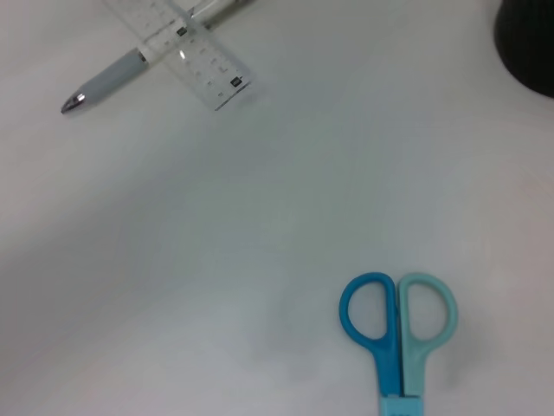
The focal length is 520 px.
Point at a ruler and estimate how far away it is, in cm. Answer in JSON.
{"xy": [185, 56], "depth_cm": 29.0}
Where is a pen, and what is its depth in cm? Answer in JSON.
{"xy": [108, 83], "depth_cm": 29.6}
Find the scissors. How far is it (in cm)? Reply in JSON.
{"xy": [397, 334], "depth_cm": 23.8}
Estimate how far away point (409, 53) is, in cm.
28.4
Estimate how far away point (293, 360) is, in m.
0.244
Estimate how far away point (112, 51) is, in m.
0.308
